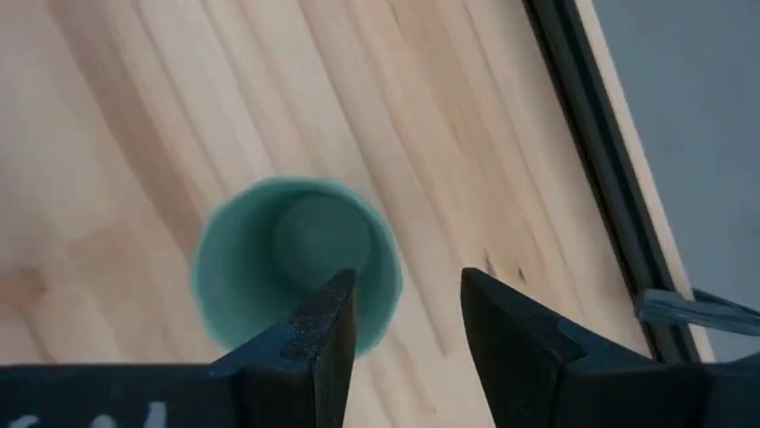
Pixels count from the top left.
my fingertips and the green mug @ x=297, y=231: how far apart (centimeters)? 16.5 centimeters from the fingertips.
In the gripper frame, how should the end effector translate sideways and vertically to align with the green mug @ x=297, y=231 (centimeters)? Move the gripper 6.5 centimeters left and 4.6 centimeters down.
